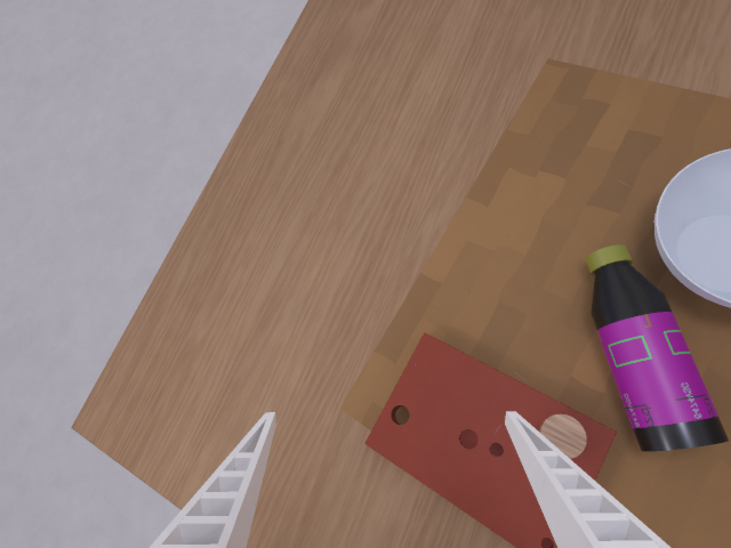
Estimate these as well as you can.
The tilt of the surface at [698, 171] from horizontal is 73 deg.
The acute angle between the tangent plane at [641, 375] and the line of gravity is 56 deg.
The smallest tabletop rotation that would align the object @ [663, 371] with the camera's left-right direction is 81 deg.
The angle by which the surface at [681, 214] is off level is 52 deg.
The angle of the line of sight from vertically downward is 26 deg.
